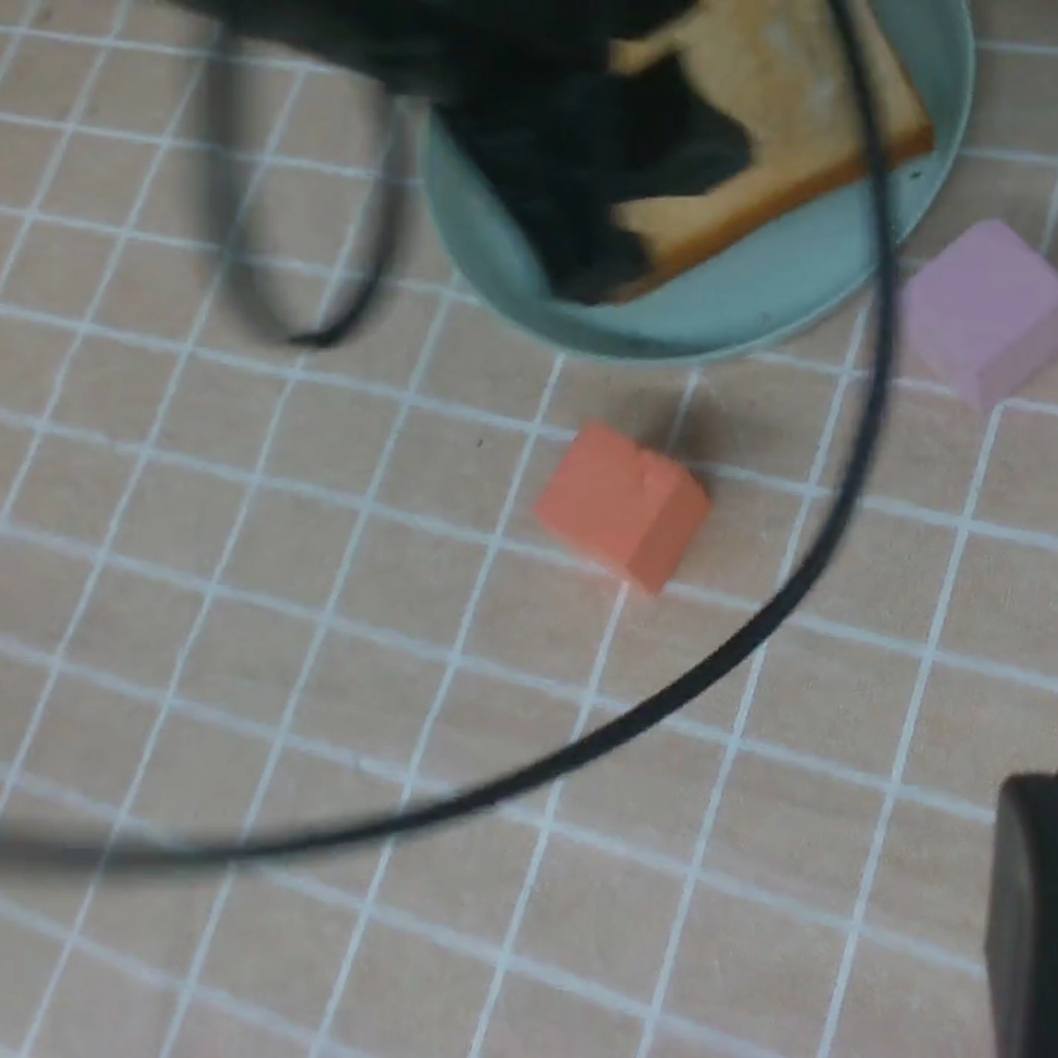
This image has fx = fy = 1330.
Question: Would tapping the pink cube at column 985, row 299 from the left move it closer to the middle of the image?
Answer: no

Question: In a Cartesian frame with y pointing up over the image, would subtracting the y of the pink cube at column 985, row 299 from the y of the orange-red cube at column 626, row 501 give a positive or negative number?
Answer: negative

Question: Suppose a toss meant for the orange-red cube at column 626, row 501 hit the pink cube at column 985, row 299 instead. Did it go wide to the left or right of the target, as seen by the camera?
Answer: right

Question: If this photo were flipped upside down, would the pink cube at column 985, row 299 appear below the orange-red cube at column 626, row 501?
Answer: yes

